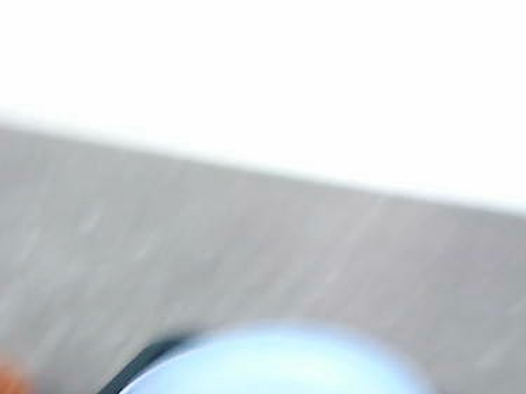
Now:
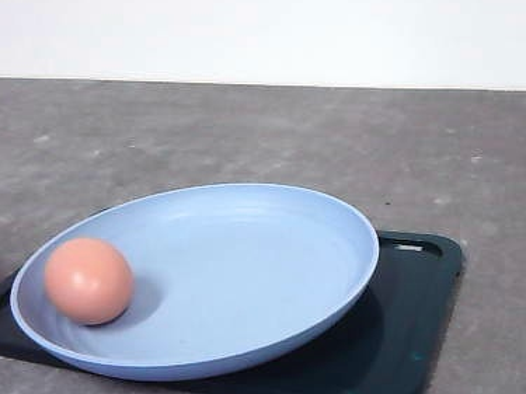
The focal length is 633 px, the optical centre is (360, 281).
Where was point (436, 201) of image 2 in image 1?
[478, 363]
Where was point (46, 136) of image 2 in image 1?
[92, 224]
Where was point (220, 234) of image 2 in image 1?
[274, 393]
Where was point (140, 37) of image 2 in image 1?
[188, 117]
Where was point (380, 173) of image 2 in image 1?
[424, 316]
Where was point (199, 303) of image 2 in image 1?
out of view
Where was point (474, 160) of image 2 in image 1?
[515, 310]
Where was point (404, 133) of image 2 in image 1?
[446, 264]
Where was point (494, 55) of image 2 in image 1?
out of view
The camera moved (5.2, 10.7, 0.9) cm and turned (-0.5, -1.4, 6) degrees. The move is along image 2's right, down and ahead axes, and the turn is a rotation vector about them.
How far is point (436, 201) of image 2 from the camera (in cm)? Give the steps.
In image 1: (478, 363)
Lens distortion: small
With the camera's turn undone = (478, 363) rotated by (0.5, 1.4, -6) degrees = (502, 344)
Parallax in y = 344 − 201 = 143 px
Pixels from centre = 344 − 281 = 63 px
Depth = (focal length × move down − pixels from centre × move ahead) / parallax = (633 × 10.7 − 63 × 0.9) / 143 = (6773.1 − 56.7) / 143 = 6716.4 / 143 = 47.0 cm
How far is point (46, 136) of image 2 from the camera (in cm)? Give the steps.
In image 1: (92, 224)
Lens distortion: small
With the camera's turn undone = (92, 224) rotated by (0.5, 1.4, -6) degrees = (105, 246)
Parallax in y = 246 − 136 = 110 px
Pixels from centre = 246 − 281 = -35 px
Depth = (focal length × move down − pixels from centre × move ahead) / parallax = (633 × 10.7 − (-35) × 0.9) / 110 = (6773.1 − (-31.5)) / 110 = 6804.6 / 110 = 61.9 cm
